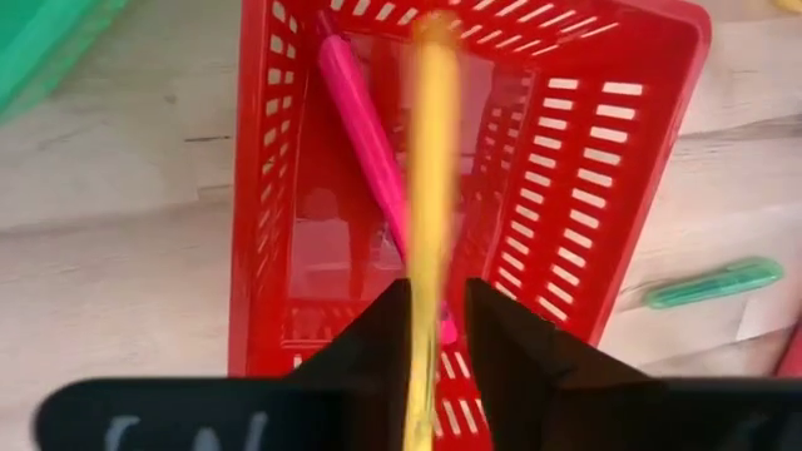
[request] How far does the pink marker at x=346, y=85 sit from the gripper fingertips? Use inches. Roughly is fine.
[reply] 3 in away.
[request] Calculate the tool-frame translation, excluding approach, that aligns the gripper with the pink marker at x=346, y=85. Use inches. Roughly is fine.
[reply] It's 1 in left and 2 in up.
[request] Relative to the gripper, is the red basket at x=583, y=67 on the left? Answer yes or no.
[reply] No
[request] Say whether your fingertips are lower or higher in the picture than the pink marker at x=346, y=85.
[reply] The fingertips are lower in the picture.
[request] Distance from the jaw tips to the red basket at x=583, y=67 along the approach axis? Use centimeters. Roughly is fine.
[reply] 5 cm or so.
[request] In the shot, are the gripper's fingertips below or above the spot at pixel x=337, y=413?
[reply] In the shot, the gripper's fingertips are above the spot at pixel x=337, y=413.
